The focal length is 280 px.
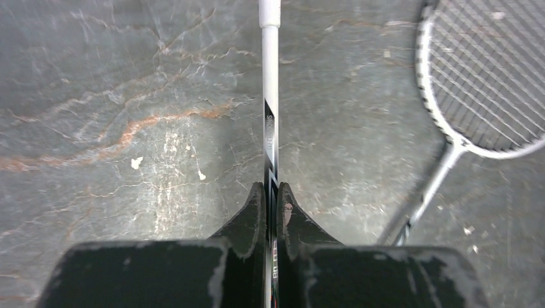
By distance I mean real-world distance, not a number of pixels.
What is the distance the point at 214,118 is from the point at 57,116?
104 mm

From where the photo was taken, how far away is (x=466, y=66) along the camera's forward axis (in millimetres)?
243

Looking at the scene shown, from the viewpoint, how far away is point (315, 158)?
0.231 m

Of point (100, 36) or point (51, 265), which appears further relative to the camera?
point (51, 265)

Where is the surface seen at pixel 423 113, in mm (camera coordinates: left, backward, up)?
(-129, -244, 36)

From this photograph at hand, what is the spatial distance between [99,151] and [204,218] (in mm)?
90

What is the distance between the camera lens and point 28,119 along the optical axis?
18.4 cm

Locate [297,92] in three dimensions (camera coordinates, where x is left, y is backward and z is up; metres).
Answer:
(-0.016, -0.217, 0.049)

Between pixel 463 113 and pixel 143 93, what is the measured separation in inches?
10.59

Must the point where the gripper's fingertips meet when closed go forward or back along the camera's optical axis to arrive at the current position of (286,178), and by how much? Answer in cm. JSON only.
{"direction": "forward", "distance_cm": 8.0}

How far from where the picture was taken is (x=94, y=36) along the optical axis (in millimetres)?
183

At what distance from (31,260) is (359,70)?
287mm

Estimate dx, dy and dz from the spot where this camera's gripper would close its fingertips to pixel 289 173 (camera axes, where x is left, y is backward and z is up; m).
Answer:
(-0.012, -0.079, 0.003)

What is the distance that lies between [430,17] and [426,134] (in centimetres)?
9.7

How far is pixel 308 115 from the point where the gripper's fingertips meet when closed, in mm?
93

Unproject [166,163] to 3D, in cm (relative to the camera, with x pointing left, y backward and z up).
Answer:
(8.3, -20.7, -0.7)

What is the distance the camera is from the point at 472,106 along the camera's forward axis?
25.2 centimetres

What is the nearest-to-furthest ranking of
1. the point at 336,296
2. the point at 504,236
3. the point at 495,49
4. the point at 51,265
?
the point at 336,296
the point at 51,265
the point at 495,49
the point at 504,236

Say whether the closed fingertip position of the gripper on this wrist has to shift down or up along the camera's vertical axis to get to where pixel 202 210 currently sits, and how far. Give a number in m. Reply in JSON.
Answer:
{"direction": "down", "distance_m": 0.025}

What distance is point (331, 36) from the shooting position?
0.214 metres

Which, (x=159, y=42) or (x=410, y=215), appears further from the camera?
(x=410, y=215)

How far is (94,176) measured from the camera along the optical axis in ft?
0.652

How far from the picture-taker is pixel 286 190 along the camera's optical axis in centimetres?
12.6

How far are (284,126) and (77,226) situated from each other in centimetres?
17.1

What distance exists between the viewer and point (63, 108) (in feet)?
0.612

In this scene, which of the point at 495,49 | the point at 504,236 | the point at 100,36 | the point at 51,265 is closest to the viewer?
the point at 100,36
